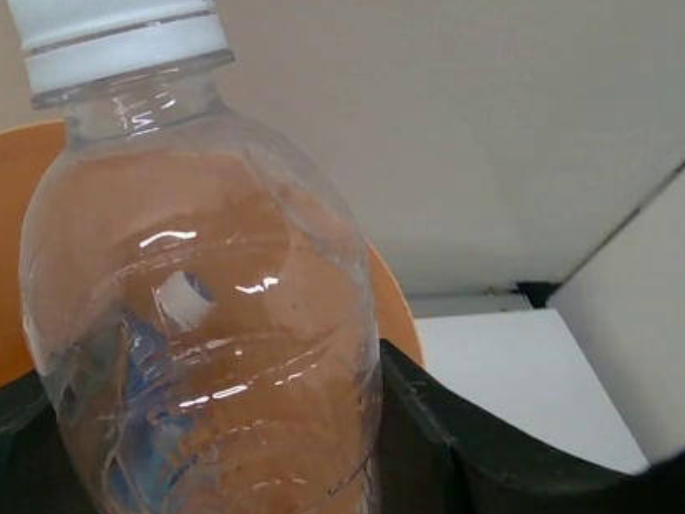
which is deeper point (342,513) or point (362,145) -> point (362,145)
how far apart point (362,145) and point (664,365)
In cm, please. Leave out the unit. -> 38.3
Checking: how far is point (553,161) from my camera right now in cm? Leave out the unit. -> 57.3
Check the photo: how much farther is point (664,365) than point (209,242) in cm? Leave out the unit. -> 54.5
Find the depth of point (111,484). In cm, please. Leave out the unit. -> 10.6
Estimate the camera's range to point (262,470). In cm, please. Leave out the unit. -> 10.9
